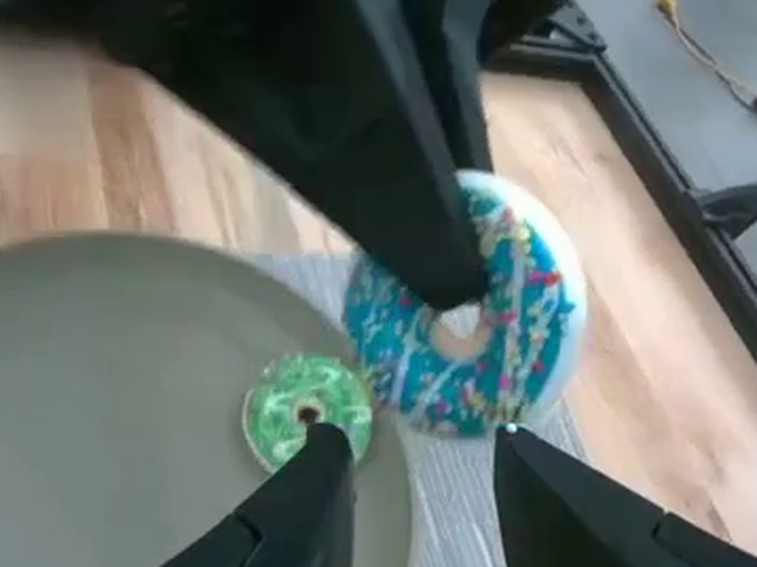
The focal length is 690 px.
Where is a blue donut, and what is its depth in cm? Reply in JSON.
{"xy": [457, 392], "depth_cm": 12.3}
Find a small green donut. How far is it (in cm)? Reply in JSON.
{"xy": [307, 392], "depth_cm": 26.1}
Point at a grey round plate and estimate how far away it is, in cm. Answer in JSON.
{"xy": [11, 458], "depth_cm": 22.9}
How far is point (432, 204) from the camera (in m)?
0.12
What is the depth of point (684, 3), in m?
3.16
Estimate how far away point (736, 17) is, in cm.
328.5
